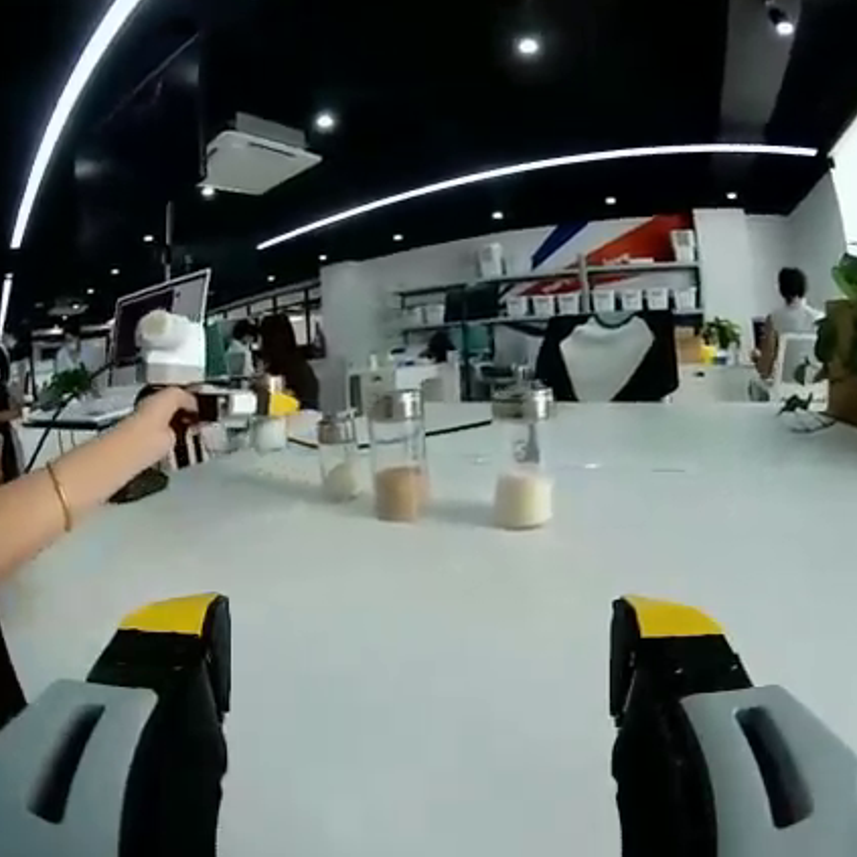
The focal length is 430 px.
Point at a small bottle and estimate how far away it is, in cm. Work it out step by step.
Position in the image: (521, 410)
Edge pixels: (523, 387), (523, 527)
Span in the image = 527 - 387 = 140 px
Real span ≈ 12.2 cm
Distance from the camera = focal length × real span / span in the image = 430 × 12.2 / 140 = 37.5 cm
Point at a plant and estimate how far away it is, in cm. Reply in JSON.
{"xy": [720, 331], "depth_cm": 246.9}
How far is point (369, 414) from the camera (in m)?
0.408
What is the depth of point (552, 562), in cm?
29.8
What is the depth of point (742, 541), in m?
0.265
